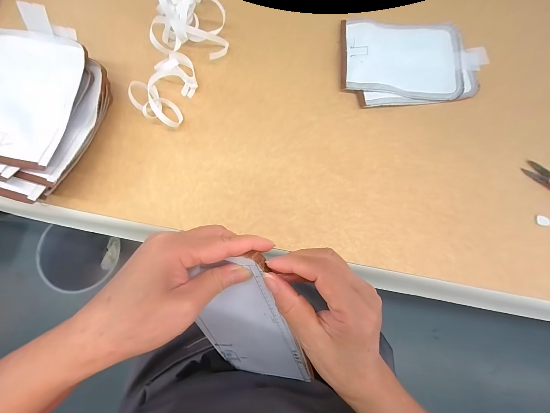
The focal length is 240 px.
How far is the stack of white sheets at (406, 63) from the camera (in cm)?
37.3
